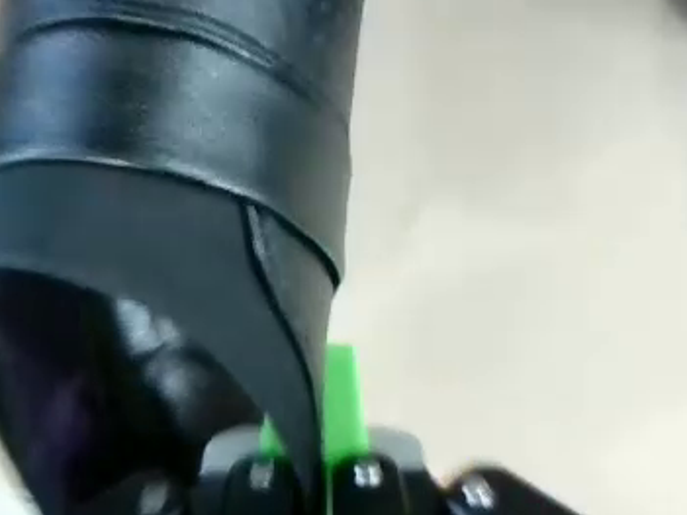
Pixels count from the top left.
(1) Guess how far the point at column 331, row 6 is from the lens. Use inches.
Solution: approximately 4.3 inches
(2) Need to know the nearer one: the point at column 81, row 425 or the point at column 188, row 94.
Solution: the point at column 188, row 94
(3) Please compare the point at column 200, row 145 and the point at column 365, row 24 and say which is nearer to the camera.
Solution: the point at column 200, row 145
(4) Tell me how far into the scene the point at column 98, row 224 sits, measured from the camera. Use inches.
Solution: approximately 3.6 inches
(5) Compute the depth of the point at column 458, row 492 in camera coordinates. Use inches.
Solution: approximately 4.0 inches
